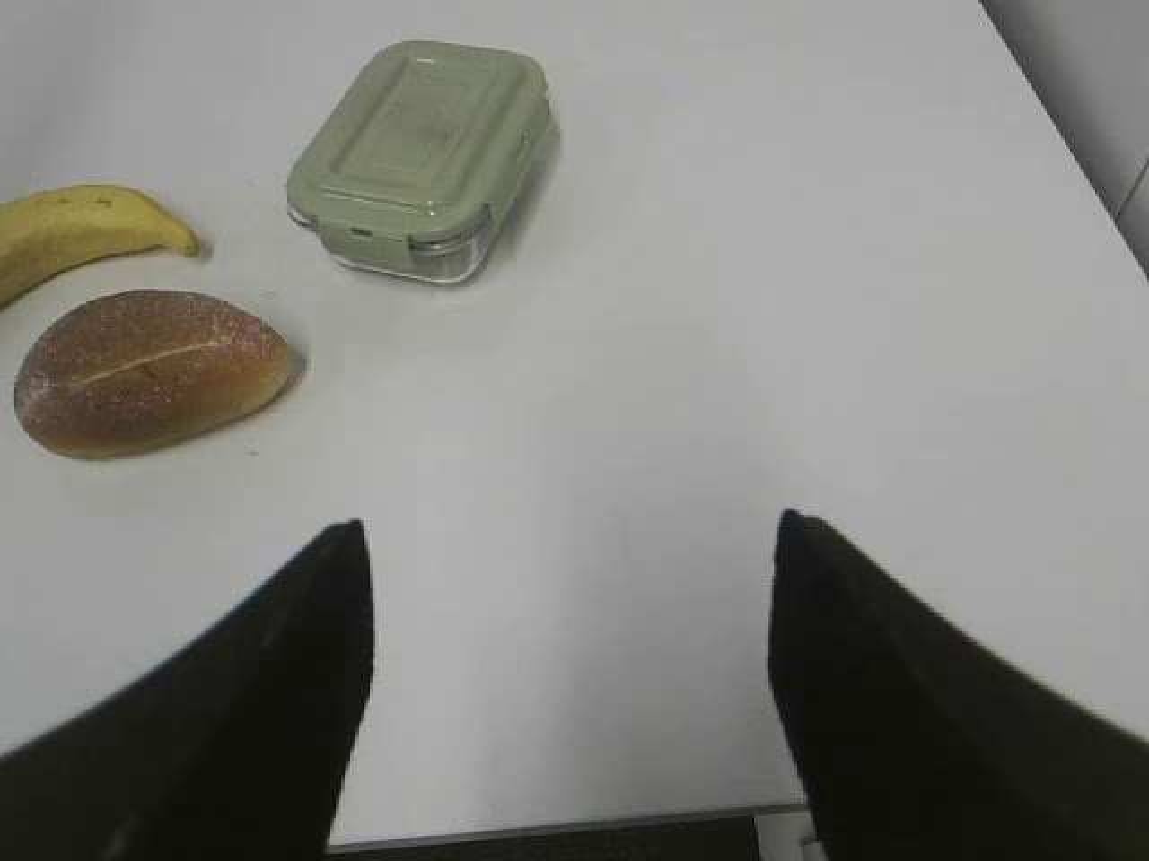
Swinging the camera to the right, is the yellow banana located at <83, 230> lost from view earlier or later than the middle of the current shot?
Earlier
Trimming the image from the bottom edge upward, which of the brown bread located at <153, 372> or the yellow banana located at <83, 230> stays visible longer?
The yellow banana
